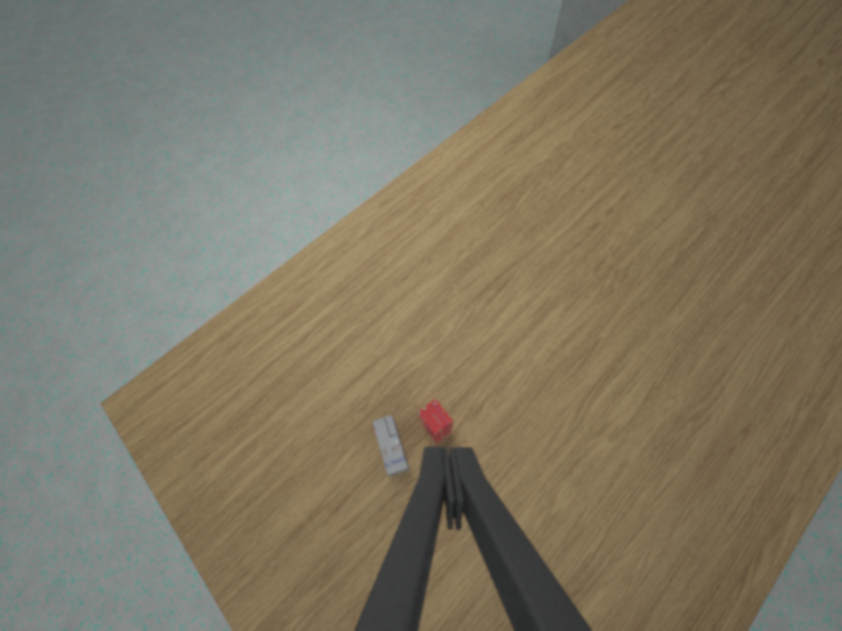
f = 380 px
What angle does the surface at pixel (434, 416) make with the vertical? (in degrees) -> 90
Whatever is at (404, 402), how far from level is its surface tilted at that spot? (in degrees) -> 0
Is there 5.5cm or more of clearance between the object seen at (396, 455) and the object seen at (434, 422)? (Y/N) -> N
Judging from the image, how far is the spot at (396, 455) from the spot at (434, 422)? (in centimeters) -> 7.7
